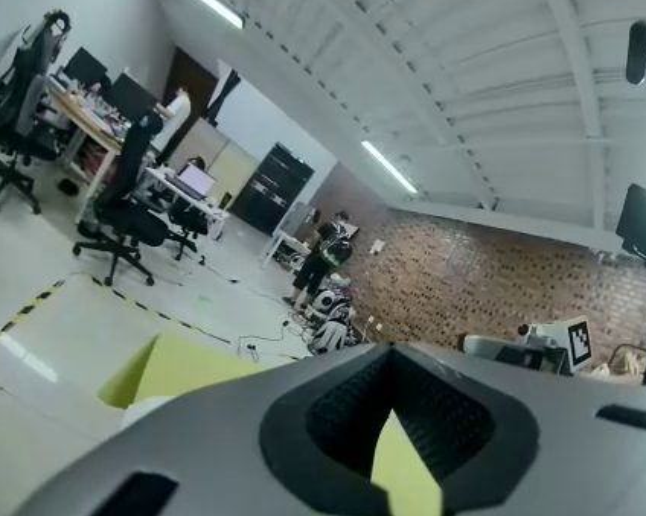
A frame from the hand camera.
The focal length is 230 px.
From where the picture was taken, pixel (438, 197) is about 3.61 metres away.
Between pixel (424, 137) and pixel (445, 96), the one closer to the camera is pixel (445, 96).
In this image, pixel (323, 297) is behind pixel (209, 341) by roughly 2.23 metres.
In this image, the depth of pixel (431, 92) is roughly 1.72 metres.
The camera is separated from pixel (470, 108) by 1.58 metres.
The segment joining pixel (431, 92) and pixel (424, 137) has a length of 0.78 metres.
